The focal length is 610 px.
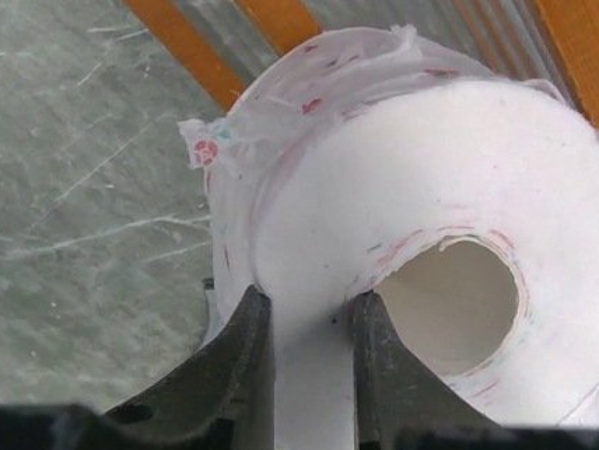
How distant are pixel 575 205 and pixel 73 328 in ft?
1.319

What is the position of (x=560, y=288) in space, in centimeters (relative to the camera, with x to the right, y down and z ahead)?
(6.6, 1.6, 14.8)

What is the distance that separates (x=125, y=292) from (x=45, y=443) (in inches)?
17.27

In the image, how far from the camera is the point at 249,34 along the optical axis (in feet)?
1.293

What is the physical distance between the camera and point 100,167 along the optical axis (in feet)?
1.351

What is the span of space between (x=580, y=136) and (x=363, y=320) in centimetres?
6.8

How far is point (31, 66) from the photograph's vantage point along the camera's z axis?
0.375 metres

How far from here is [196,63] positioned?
375 millimetres

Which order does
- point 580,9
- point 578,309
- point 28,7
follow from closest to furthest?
point 580,9, point 578,309, point 28,7

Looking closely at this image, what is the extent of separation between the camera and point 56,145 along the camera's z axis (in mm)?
399

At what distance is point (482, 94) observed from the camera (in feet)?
0.423

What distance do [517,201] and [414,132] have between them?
3.1 cm

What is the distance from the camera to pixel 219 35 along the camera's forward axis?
0.391m

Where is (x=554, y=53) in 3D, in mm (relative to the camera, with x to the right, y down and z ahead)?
(59, -40, 136)

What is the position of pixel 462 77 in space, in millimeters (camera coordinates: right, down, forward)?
(36, -32, 130)

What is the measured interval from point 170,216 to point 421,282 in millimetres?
305

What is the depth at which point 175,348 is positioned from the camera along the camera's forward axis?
48.8cm

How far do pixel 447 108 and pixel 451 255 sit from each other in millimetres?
43

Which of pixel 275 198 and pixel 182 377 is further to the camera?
pixel 275 198

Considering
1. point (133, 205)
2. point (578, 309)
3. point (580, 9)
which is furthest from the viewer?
point (133, 205)

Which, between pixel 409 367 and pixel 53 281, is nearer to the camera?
pixel 409 367

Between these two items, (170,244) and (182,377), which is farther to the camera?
(170,244)

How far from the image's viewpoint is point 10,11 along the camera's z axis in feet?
1.181
